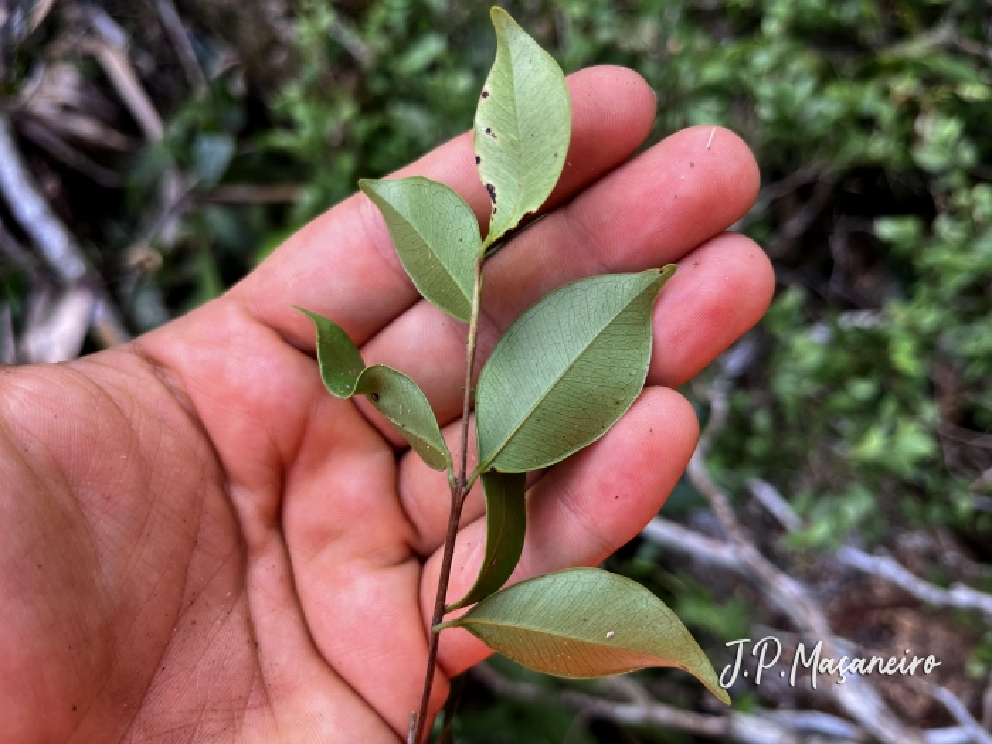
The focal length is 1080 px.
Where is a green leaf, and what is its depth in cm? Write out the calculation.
Position in the image: (587, 628)
Endpoints: (440, 625), (703, 654)
Span in pixels = √((703 − 440)² + (654 − 625)²) = 265 px
Physical span ≈ 4.2 cm
Distance = focal length × physical span ÷ span in pixels = 1080 × 4.2 ÷ 265 = 17.1 cm
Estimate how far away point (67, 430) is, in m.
0.182
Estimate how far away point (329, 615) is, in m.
0.200
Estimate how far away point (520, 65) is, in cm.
18.1
